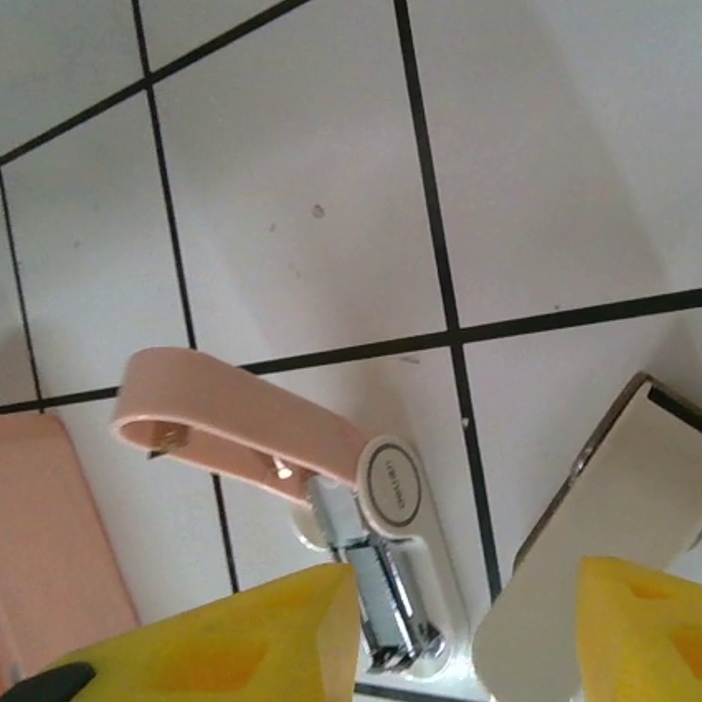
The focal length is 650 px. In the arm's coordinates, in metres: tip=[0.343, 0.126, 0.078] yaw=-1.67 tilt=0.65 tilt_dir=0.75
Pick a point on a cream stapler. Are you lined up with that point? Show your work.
Cream stapler: pixel (661, 469)
Spot straight below the gripper: (548, 530)
Error right in the image ≈ 0.018 m
Error up in the image ≈ 0.011 m
Image right, in the arm's axes = (cos(yaw), sin(yaw)) = (cos(-1.67), sin(-1.67)) = (-0.099, -0.995)
Image up, in the arm's axes = (-sin(yaw), cos(yaw)) = (0.995, -0.099)
Move = error right × image right + error up × image up = 0.018 × (-0.099, -0.995) + 0.011 × (0.995, -0.099) = (0.009, -0.019) m
Target = tip + move = (0.343, 0.126) + (0.009, -0.019) = (0.352, 0.107) m
Length of the move = √(0.009² + (-0.019)²) = 0.021 m
Lined up (within 0.02 m)? 0.021 ≥ 0.02, so no
